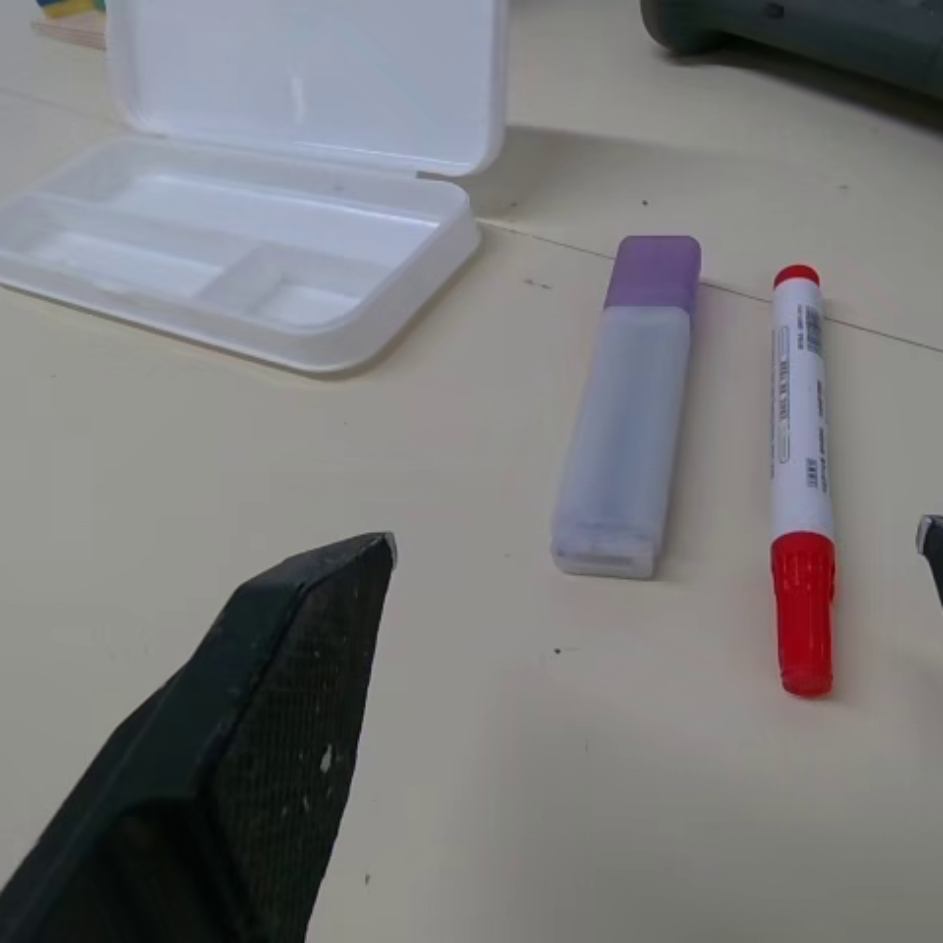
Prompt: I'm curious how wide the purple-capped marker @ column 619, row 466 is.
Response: About 26 millimeters

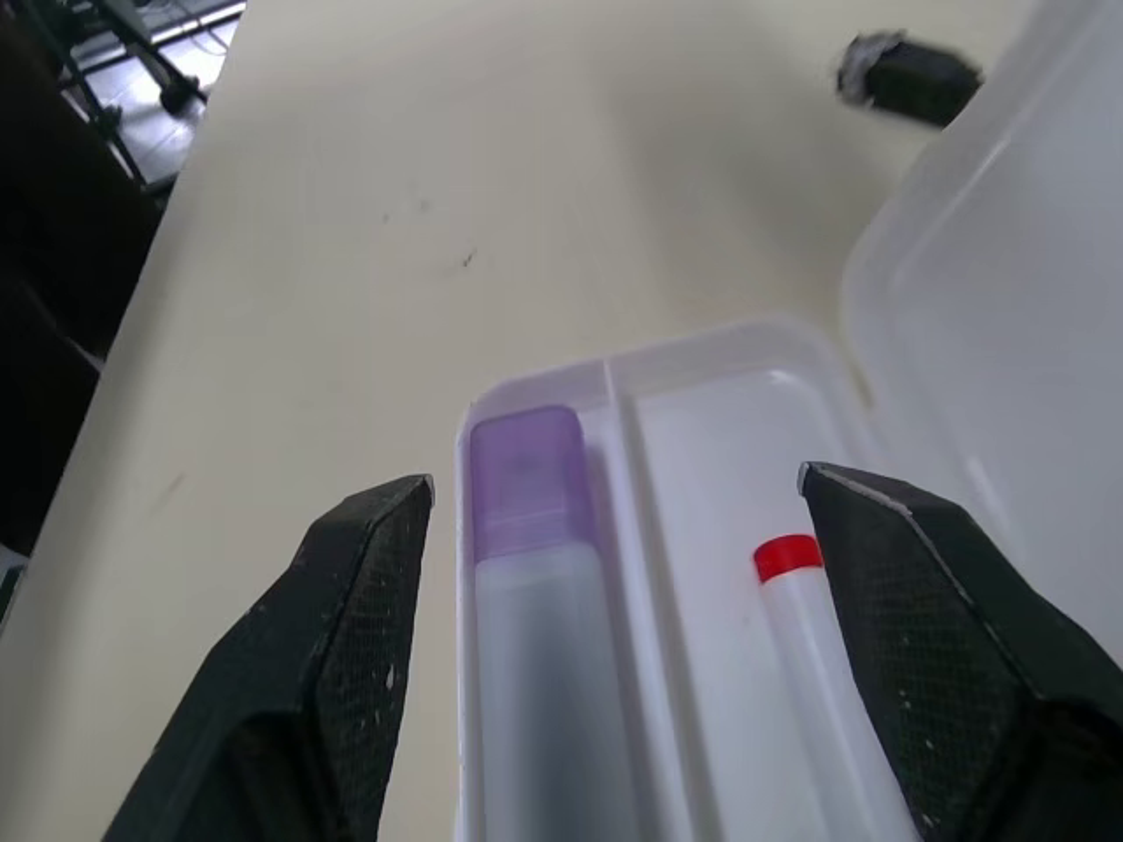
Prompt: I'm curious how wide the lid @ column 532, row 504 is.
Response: About 27 millimeters

